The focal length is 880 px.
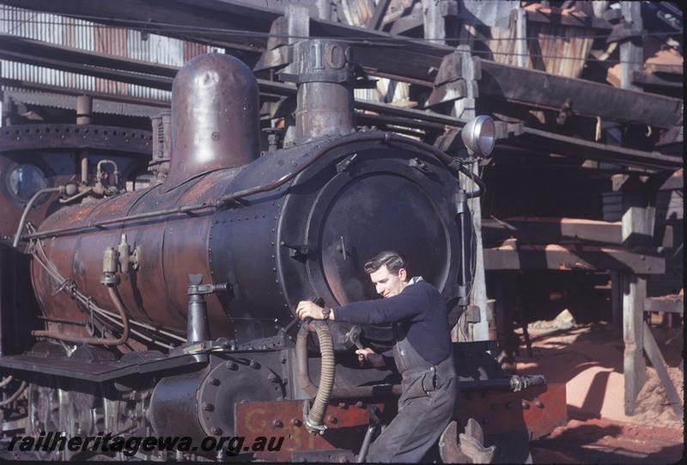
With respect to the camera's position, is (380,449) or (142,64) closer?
(380,449)

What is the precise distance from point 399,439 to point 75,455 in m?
2.94

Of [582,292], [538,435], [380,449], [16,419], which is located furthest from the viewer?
[582,292]

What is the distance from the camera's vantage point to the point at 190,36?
330 inches

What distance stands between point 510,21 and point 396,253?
8500 millimetres

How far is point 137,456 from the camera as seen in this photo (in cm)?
584

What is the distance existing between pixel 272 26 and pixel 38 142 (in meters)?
2.49

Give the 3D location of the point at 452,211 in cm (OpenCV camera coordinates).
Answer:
(72, -14, 581)

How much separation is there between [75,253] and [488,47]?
7207 millimetres

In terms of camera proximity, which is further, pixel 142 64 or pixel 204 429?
pixel 142 64

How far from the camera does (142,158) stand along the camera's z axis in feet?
29.1

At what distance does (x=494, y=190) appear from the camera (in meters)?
12.4

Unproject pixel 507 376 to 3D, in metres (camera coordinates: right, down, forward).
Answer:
(1.05, 0.92, 5.62)

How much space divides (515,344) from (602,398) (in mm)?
1440

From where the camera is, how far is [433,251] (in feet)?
18.4

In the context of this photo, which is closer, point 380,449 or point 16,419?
point 380,449

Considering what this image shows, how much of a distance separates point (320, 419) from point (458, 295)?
158 centimetres

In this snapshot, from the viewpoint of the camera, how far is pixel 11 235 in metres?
8.20

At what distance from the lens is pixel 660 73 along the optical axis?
12742 mm

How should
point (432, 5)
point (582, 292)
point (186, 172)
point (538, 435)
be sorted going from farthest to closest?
point (582, 292) > point (432, 5) > point (186, 172) > point (538, 435)

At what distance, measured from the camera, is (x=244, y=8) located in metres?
8.43

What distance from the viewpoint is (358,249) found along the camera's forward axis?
5.22 metres

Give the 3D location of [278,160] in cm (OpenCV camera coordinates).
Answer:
(-40, -44, 543)
